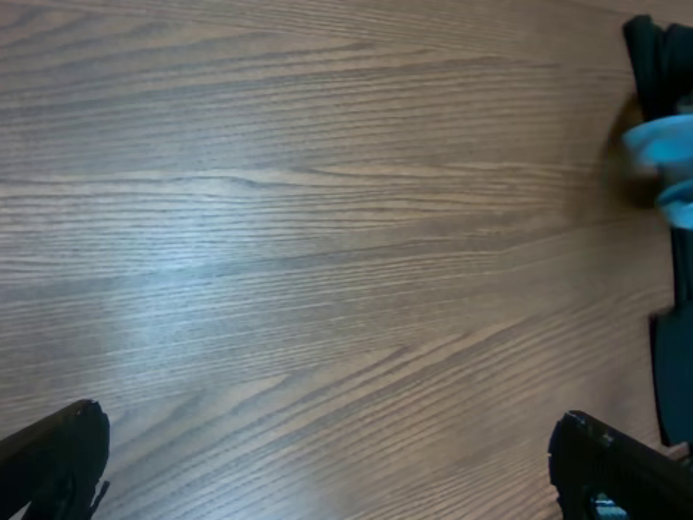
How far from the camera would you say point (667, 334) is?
0.58m

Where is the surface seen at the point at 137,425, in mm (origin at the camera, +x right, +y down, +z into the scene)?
(-141, 112, 311)

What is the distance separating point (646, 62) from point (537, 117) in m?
0.24

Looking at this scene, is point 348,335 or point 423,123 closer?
point 348,335

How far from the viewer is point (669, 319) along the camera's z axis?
1.934 ft

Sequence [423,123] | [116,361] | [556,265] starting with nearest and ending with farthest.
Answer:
[116,361]
[423,123]
[556,265]

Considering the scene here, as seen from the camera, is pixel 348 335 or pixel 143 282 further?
pixel 348 335

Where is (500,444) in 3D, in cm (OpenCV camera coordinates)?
(14.6, 17.6, 45.0)

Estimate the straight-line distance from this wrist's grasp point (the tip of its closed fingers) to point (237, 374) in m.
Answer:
0.27

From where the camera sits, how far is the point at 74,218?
1.014 ft

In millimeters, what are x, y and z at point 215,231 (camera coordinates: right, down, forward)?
(-99, -21, 352)

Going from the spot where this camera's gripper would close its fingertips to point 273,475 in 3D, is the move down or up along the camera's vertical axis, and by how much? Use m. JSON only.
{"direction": "down", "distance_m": 0.128}

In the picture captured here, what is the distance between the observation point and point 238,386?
1.132 feet

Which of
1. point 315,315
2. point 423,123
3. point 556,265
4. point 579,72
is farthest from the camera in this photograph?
point 579,72

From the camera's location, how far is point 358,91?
430 millimetres

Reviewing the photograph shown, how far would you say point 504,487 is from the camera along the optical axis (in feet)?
1.46

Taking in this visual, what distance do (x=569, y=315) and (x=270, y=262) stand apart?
0.34 meters

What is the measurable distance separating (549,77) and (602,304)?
271 mm

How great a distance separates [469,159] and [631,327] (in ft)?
0.96

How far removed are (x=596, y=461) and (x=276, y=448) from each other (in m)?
0.31

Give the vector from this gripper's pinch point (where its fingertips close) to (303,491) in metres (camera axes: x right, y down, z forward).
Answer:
(-0.029, 0.144, 0.262)

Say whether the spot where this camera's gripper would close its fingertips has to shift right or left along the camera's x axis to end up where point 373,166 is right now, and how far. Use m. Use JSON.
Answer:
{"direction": "right", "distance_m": 0.028}

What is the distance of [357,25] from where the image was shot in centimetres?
43.9

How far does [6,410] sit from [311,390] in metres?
0.20

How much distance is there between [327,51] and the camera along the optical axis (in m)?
0.42

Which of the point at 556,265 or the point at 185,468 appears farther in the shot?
the point at 556,265

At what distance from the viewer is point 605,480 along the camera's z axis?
7.9cm
